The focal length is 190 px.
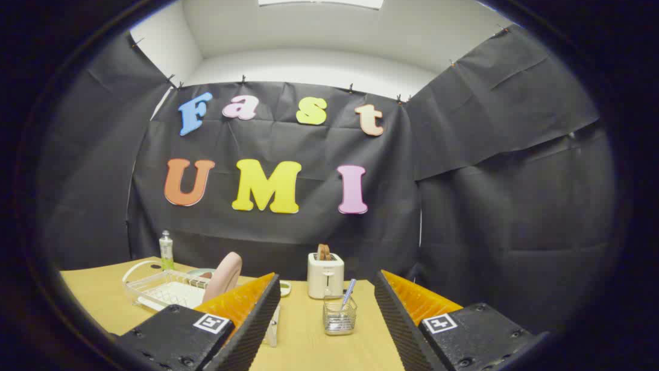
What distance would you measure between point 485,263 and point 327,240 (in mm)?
793

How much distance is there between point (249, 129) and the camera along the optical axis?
1.058 metres

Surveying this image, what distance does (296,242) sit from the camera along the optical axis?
36.85 inches

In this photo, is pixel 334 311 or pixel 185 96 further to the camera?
pixel 185 96

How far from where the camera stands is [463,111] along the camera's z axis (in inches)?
29.53

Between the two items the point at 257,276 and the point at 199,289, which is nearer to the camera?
the point at 199,289

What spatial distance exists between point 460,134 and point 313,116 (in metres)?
0.886

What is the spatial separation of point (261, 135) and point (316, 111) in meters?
0.402

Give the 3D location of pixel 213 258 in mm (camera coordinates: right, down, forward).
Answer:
(-600, 417, 801)

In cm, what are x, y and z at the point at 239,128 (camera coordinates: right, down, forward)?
(-54.2, -40.8, 104.4)

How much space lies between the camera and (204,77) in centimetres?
126.6

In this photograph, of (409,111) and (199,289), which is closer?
(199,289)

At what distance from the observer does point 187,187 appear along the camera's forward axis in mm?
873

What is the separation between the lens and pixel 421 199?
1088 millimetres

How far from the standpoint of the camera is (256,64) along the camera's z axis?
1406 mm

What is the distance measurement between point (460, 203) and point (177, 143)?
164.1 centimetres

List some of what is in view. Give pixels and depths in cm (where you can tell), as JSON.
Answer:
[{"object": "small bottle", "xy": [166, 250]}, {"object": "pink plate", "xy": [223, 275]}, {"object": "white toaster", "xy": [325, 275], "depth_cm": 58.6}, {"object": "spoon", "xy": [349, 292], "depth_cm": 40.3}, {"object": "small clear basket", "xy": [339, 317]}, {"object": "white dish rack", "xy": [163, 291]}]

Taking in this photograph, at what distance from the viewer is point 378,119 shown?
4.207 ft
